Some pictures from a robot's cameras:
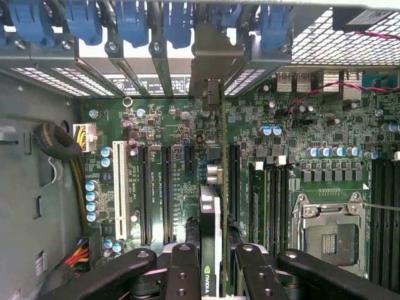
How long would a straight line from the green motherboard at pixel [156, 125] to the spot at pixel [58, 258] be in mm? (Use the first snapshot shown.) It's about 133 mm.
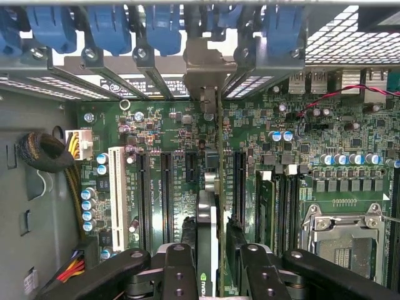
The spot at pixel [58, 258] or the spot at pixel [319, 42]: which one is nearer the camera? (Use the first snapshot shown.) The closer one is the spot at pixel [319, 42].
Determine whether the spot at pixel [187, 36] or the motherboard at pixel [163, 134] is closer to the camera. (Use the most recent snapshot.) Pretty sure it's the spot at pixel [187, 36].
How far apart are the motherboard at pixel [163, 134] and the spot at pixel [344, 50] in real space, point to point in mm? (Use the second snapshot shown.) About 140 mm apart.
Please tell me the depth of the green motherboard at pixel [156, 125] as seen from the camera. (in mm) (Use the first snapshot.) I'd say 224 mm.
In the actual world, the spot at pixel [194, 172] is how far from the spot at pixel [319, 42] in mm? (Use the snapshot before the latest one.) Somewhere around 141 mm.
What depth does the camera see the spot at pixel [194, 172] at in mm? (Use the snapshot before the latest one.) Maybe 229 mm.
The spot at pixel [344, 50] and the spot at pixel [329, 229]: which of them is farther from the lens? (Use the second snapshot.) The spot at pixel [329, 229], I'd say.
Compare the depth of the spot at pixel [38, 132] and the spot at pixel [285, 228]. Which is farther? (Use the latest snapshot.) The spot at pixel [285, 228], by depth.
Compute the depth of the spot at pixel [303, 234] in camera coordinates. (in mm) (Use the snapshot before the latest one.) Roughly 236 mm.
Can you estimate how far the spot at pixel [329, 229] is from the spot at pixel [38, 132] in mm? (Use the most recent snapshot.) Best guess: 239 mm.
